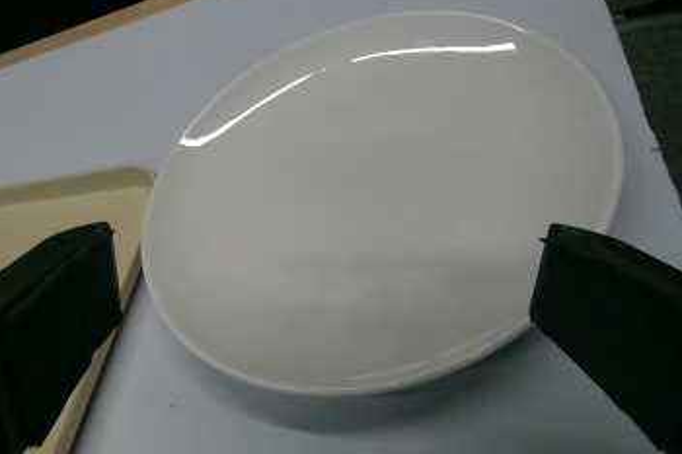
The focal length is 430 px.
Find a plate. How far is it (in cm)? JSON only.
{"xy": [373, 176], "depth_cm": 19.0}
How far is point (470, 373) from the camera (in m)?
0.135
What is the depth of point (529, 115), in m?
0.173
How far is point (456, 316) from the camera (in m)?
0.136
